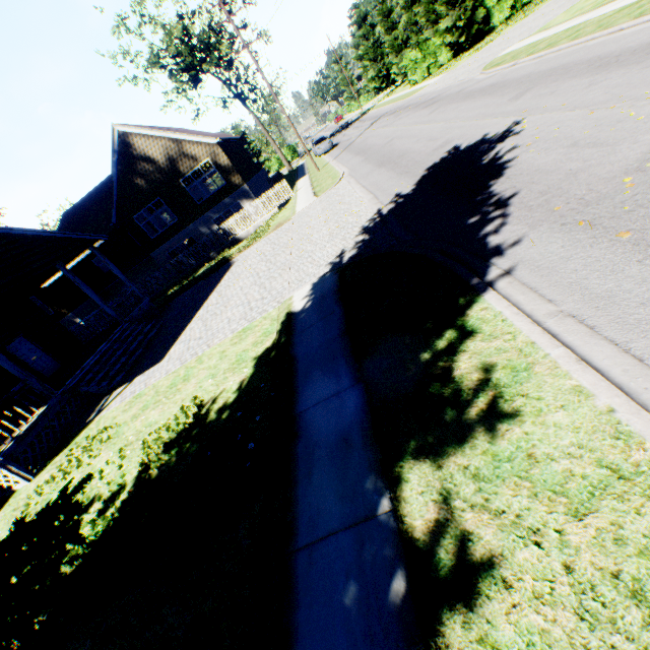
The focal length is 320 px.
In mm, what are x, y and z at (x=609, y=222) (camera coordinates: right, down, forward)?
(3698, -1325, 4219)

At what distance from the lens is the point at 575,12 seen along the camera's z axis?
1627cm

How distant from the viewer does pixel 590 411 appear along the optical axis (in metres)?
2.62

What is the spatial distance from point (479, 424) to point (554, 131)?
755 centimetres

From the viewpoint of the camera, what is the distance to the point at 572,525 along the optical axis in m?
2.18

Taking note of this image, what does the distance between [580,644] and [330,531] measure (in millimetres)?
1889

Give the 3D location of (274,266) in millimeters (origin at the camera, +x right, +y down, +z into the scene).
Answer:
(-1844, -2142, 11922)

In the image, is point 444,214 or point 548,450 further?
point 444,214

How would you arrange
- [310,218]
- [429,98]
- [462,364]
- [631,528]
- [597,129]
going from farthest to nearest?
[429,98] → [310,218] → [597,129] → [462,364] → [631,528]

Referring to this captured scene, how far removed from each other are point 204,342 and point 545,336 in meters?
8.78

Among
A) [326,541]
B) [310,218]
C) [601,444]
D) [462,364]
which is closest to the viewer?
[601,444]

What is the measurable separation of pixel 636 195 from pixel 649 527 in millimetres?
4339

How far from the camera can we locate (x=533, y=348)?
3.34m

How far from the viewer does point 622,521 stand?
81.4 inches

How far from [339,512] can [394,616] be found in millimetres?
953

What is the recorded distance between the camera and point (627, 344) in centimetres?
297

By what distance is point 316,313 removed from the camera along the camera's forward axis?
6.81 meters

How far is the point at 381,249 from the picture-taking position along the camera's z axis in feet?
25.0

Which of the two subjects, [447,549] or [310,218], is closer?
[447,549]

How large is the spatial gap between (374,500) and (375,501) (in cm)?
2

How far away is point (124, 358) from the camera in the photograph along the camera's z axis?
12734mm

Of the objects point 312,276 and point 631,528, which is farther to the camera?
point 312,276

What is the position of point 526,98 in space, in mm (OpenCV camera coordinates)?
(6315, -7110, 10180)
